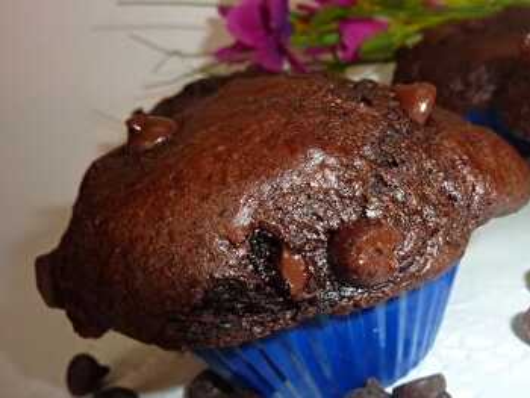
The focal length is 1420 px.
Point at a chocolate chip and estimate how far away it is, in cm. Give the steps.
Pixel: (365, 251)
Edge pixels: (333, 262), (402, 239)
Apparent size = sqrt((402 - 333)^2 + (262 - 239)^2) = 73 px
True size: about 1.3 cm
Distance = focal length * true size / apparent size = 1420 * 1.3 / 73 = 25.3 cm
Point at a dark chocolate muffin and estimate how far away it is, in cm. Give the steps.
Pixel: (273, 208)
Edge pixels: (37, 267), (514, 153)
Apparent size = sqrt((514 - 37)^2 + (267 - 153)^2) = 490 px
True size: about 9.2 cm
Distance = focal length * true size / apparent size = 1420 * 9.2 / 490 = 26.7 cm
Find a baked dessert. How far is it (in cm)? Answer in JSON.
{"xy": [495, 65], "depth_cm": 34.1}
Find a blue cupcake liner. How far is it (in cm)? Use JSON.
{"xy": [503, 130], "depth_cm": 35.5}
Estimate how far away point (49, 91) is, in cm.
38.5
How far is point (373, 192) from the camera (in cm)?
26.7
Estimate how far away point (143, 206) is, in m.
0.266
